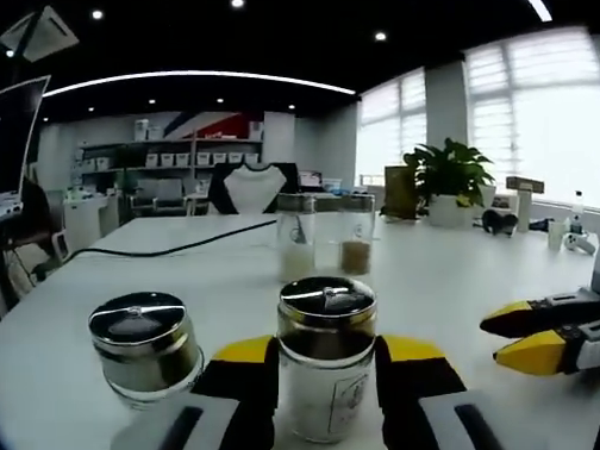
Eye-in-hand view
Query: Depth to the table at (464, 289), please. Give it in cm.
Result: 29.7
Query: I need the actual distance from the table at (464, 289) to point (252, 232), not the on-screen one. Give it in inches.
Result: 22.0
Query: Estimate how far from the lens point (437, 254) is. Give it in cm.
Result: 49.2
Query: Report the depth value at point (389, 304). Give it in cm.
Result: 27.7
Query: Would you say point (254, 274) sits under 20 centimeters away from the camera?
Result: no
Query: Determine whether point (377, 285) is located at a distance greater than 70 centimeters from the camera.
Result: no
